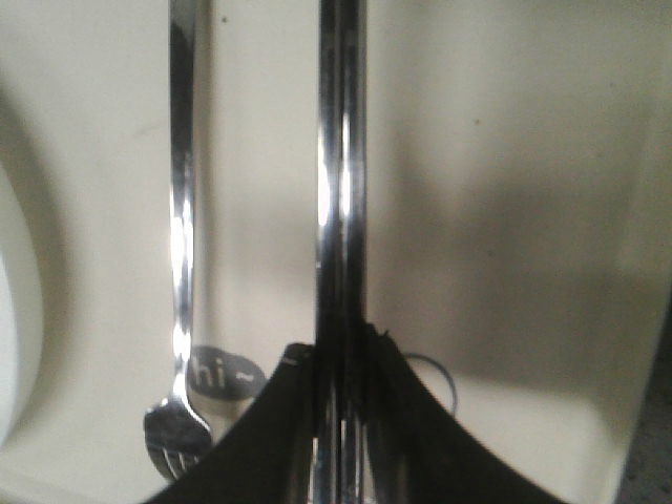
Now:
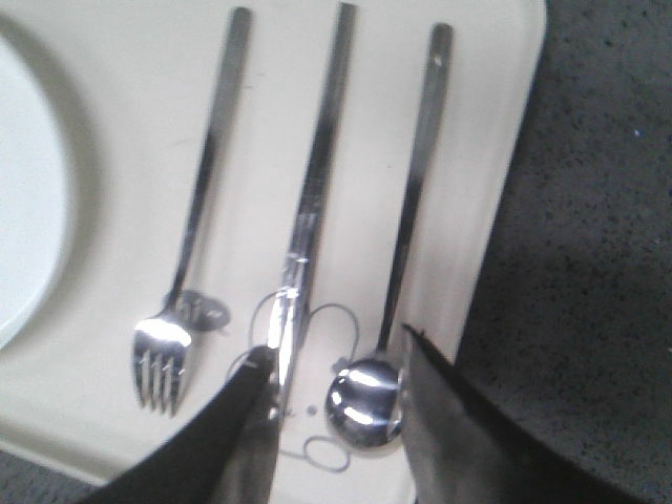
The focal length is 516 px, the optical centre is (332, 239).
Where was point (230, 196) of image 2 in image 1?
[228, 212]
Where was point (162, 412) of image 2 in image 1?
hidden
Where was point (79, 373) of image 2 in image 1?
[101, 452]
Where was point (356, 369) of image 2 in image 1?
hidden
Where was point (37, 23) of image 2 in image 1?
out of view
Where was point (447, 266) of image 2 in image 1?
[597, 285]
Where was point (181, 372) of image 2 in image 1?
hidden
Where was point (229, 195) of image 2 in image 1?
[226, 211]
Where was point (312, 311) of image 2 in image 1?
hidden
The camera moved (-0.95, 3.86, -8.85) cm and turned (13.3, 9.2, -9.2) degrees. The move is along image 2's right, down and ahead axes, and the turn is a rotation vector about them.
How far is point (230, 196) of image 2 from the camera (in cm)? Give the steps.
Same point in image 1: (228, 212)
Lens distortion: small
Without the rotation = (228, 212) rotated by (-13.3, -9.2, 9.2) degrees = (133, 310)
Disparity in y = 310 - 196 = 114 px
Pixels from centre = 310 - 239 = 71 px
Depth = (focal length × move down - pixels from centre × move ahead) / disparity = (516 × 3.86 - 71 × (-8.85)) / 114 = (1991.76 - (-628.35)) / 114 = 2620.11 / 114 = 23.0 cm
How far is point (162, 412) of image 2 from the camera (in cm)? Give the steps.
Same point in image 1: hidden, so can't triangulate
Depth ≈ 23.5 cm
